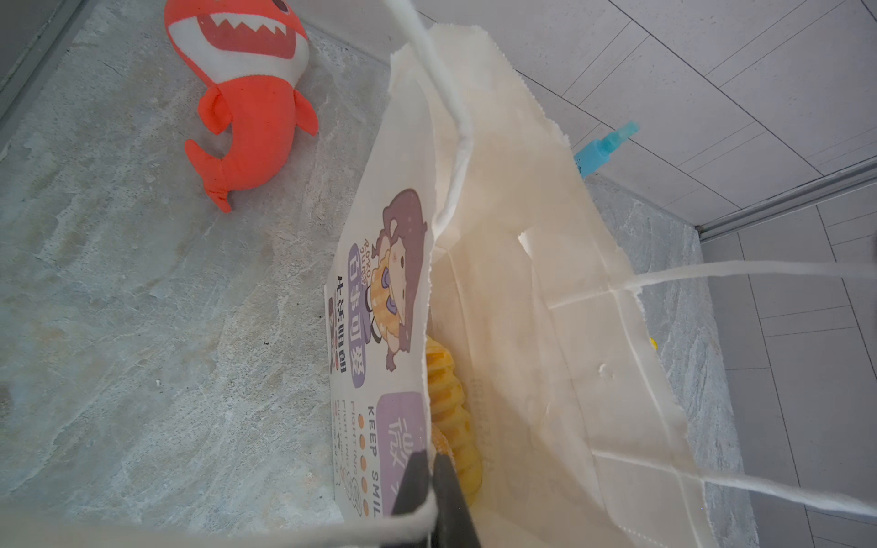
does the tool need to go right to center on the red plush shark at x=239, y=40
No.
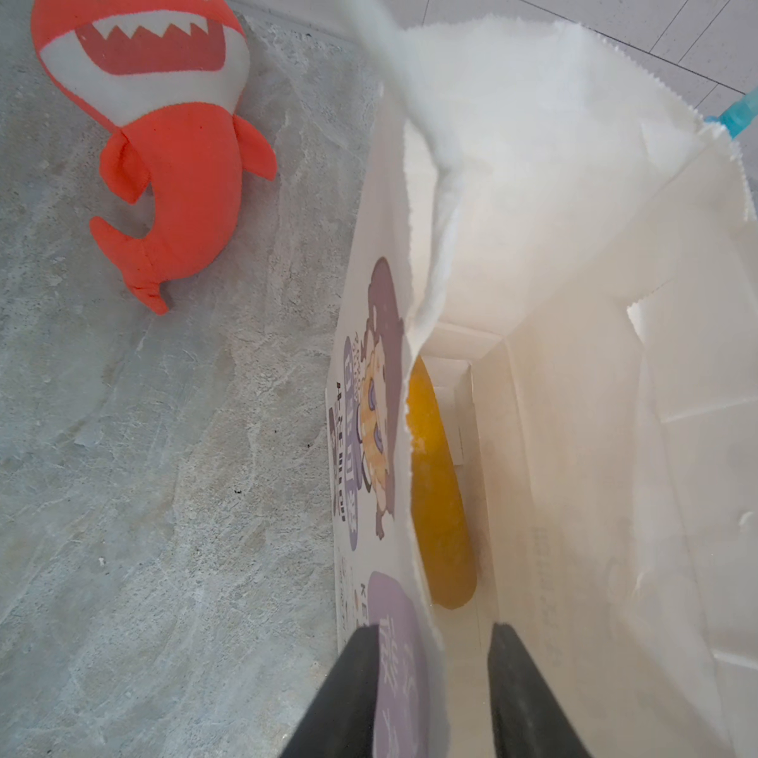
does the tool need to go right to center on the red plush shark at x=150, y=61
No.
